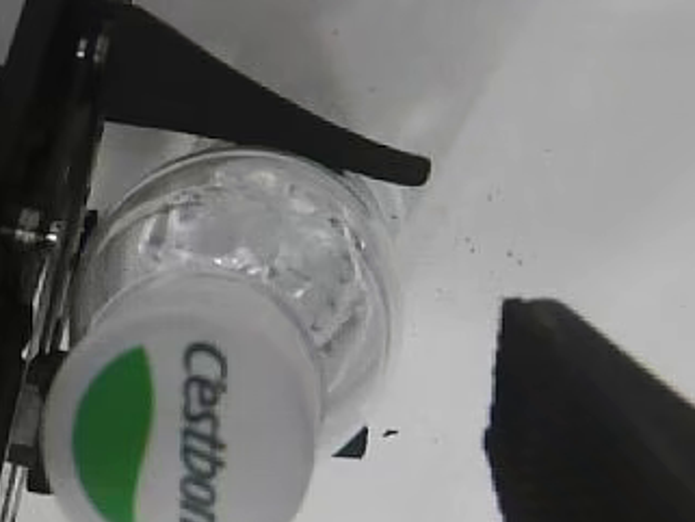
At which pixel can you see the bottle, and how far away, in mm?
[260, 256], 191 mm

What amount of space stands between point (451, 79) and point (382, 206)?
3.8cm

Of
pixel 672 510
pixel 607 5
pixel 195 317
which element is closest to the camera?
pixel 672 510

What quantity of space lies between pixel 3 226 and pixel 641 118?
16.4 centimetres

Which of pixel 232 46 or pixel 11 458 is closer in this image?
pixel 11 458

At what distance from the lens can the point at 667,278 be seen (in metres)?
0.286

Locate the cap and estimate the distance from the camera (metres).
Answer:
(180, 442), 0.114 metres

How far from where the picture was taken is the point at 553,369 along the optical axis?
0.346ft

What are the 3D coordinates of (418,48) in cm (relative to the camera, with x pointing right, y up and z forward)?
(1.8, 5.5, 27.3)

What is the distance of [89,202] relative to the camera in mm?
289

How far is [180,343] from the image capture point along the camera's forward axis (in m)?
0.114

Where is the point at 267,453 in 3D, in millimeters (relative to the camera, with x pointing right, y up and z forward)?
(-9, -20, 115)

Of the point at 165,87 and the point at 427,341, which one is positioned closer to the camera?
the point at 165,87

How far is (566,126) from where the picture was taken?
0.276 m

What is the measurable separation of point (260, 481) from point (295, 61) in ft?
0.585

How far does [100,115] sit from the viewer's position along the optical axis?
0.197 m

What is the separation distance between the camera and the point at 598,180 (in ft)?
0.918

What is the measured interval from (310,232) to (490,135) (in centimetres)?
9.7

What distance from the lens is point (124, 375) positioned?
11.3cm
